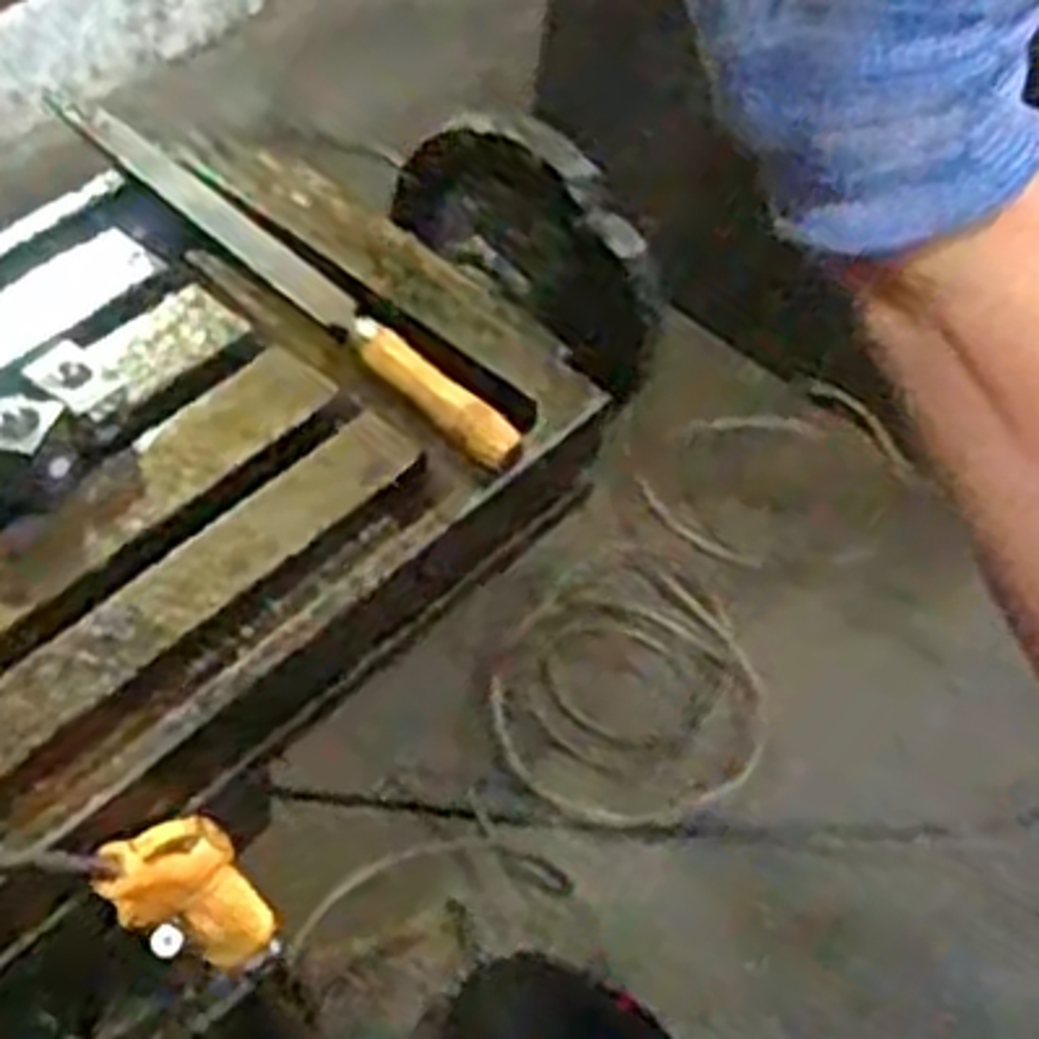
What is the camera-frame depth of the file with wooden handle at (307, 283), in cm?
66.6
